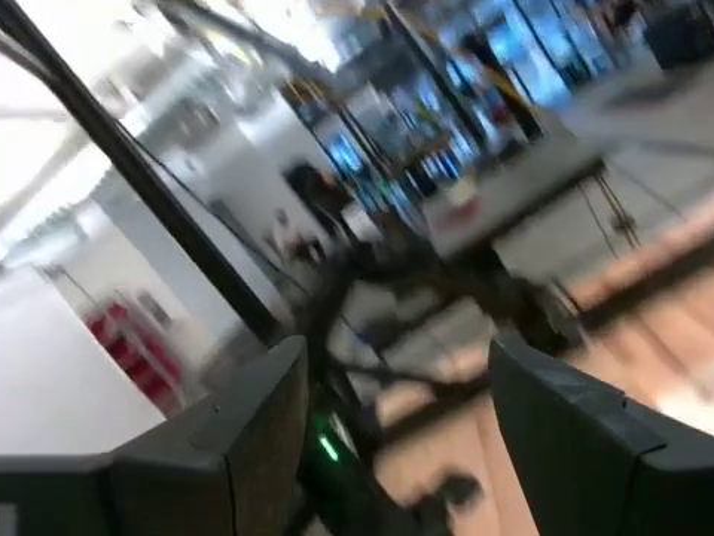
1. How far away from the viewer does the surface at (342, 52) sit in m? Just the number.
4.36
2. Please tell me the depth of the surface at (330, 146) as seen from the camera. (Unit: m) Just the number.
4.59
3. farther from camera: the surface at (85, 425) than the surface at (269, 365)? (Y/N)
Y
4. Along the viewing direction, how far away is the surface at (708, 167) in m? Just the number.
2.61
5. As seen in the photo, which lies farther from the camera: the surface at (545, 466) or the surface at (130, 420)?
surface at (130, 420)
